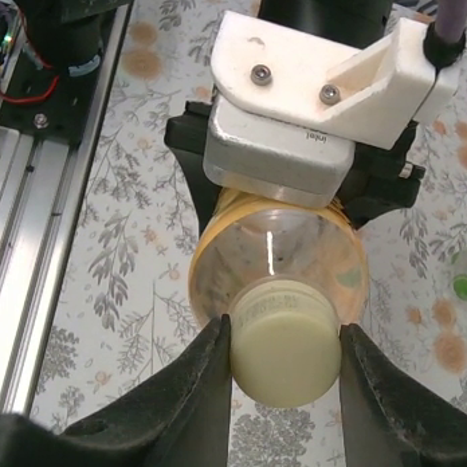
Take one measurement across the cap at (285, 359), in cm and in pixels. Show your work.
True size ≈ 3.5 cm
Endpoints: (283, 279), (287, 406)
Size in pixels = √((287 - 283)² + (406 - 279)²) = 127 px
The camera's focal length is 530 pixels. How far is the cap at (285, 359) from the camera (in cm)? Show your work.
Distance from the camera = focal length × true size / size in pixels = 530 × 3.5 / 127 = 14.6 cm
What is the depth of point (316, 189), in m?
0.157
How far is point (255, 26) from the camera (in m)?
0.153
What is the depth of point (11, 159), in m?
0.458
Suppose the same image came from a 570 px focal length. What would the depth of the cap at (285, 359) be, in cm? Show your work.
Distance from the camera = focal length × true size / size in pixels = 570 × 3.5 / 127 = 15.7 cm
